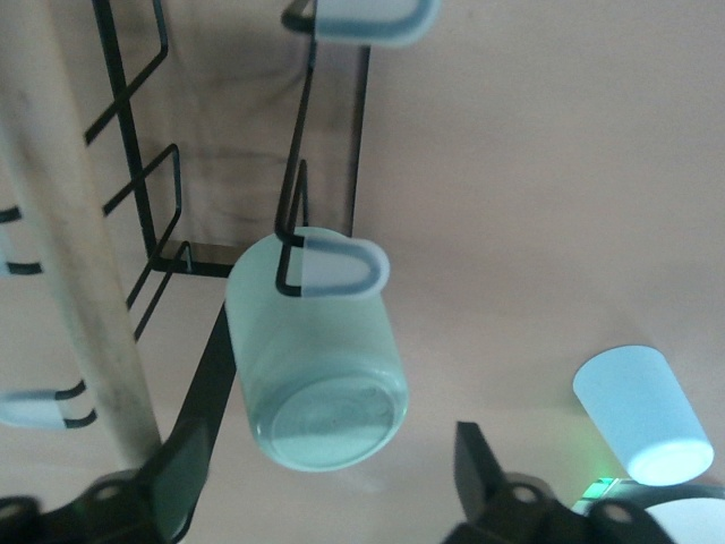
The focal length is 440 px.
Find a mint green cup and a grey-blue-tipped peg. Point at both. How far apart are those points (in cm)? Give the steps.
Mint green cup: at (320, 357), depth ≈ 14.5 cm
Grey-blue-tipped peg: at (331, 266), depth ≈ 12.1 cm
Offset across the image ≈ 3.0 cm
Depth offset = 14.5 - 12.1 = 2.4 cm
Straight-line distance = √(offset across the image² + depth offset²) = √(3.0² + 2.4²) = 3.8 cm
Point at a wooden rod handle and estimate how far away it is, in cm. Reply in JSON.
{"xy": [74, 251], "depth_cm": 8.6}
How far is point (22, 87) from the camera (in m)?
0.068
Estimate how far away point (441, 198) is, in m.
0.275
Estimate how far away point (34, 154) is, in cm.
7.4
